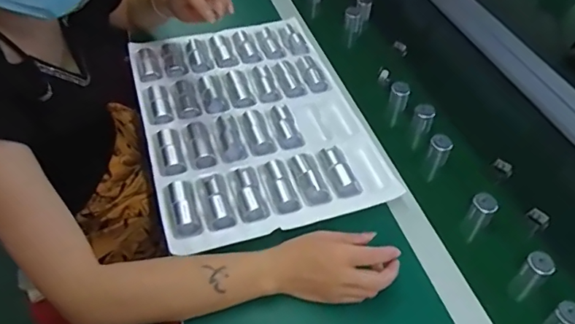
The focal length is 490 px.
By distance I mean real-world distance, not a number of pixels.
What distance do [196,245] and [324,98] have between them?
32.4cm

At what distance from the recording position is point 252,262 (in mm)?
564

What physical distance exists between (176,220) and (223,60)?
1.086 feet

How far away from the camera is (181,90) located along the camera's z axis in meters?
0.778

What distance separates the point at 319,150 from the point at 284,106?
103mm

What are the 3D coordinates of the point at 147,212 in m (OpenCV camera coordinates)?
(-0.229, 0.083, 0.807)

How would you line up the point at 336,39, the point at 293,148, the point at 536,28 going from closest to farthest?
the point at 293,148
the point at 336,39
the point at 536,28

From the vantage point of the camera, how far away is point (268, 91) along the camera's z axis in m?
0.788

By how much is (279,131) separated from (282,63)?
16.3cm

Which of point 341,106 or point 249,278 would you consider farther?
point 341,106

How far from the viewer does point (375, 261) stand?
0.556 metres

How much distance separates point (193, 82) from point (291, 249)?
0.367m

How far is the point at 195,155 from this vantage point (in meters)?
0.699

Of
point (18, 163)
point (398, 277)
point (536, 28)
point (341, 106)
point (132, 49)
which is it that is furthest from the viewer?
point (536, 28)

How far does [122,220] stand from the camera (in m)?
0.792

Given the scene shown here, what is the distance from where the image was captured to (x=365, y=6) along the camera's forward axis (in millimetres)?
971

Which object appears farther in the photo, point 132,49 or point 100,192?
point 132,49

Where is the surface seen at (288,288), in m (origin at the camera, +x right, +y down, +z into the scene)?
(0.001, 0.145, 0.564)

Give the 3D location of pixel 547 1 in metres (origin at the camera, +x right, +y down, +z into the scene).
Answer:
(0.690, -0.427, 1.310)

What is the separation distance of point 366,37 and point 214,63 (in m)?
0.365

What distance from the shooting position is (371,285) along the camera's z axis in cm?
54.6

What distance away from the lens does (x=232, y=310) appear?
565mm

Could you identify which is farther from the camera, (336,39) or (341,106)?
(336,39)
